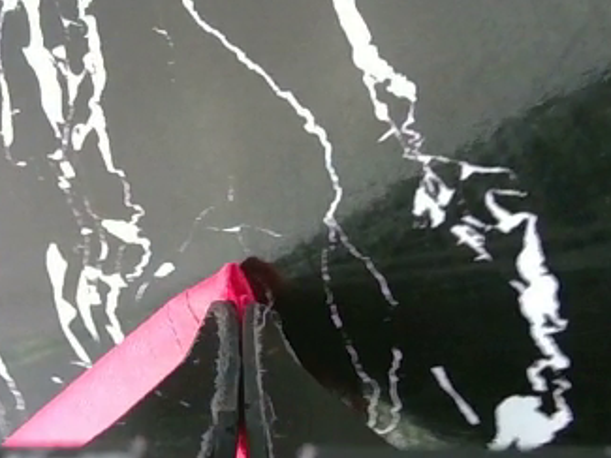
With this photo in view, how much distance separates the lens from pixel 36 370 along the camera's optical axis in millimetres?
215

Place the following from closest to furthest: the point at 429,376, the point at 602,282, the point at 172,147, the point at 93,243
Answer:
the point at 602,282 → the point at 429,376 → the point at 172,147 → the point at 93,243

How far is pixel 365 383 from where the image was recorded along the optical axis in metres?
0.141

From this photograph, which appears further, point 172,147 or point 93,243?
point 93,243

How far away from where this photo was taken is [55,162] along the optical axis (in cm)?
19.0

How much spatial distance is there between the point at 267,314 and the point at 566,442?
55mm

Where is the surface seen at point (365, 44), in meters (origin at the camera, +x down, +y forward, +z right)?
(-0.032, 0.129, 0.010)

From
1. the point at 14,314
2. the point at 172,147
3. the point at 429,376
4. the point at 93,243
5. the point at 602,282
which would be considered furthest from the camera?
the point at 14,314

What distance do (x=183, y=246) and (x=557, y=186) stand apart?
0.277 ft

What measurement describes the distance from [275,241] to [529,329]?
0.172 ft

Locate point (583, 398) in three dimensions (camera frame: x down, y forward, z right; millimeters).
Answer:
(26, 117, 43)

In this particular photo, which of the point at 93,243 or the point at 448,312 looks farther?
the point at 93,243

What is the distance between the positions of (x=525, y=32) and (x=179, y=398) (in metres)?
0.073

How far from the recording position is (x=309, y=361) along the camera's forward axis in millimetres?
111

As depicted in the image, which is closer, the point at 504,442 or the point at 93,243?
the point at 504,442

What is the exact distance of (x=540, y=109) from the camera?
113mm

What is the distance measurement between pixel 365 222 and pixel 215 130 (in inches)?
1.58

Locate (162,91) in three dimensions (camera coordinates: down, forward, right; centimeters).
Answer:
(-3.1, 16.1, -3.2)

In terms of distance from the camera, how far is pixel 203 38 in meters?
0.151

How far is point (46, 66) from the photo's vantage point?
18.6 centimetres

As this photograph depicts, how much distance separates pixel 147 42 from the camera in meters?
0.161

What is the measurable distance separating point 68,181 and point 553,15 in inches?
5.00

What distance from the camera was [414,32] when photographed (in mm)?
123
